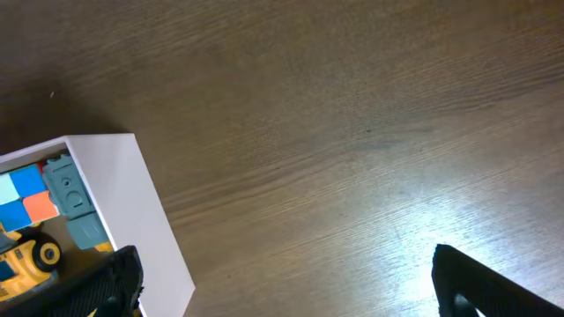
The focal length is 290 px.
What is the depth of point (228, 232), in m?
0.318
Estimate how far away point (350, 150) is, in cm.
31.5
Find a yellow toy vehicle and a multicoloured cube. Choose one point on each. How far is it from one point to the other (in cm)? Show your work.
Yellow toy vehicle: at (30, 260), depth ≈ 27.4 cm
Multicoloured cube: at (28, 207), depth ≈ 25.4 cm
Offset across the image ≈ 5.7 cm
Depth offset = 27.4 - 25.4 = 2.0 cm
Total distance = sqrt(offset across the image^2 + depth offset^2) = sqrt(5.7^2 + 2.0^2) = 6.0 cm
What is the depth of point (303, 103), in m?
0.308
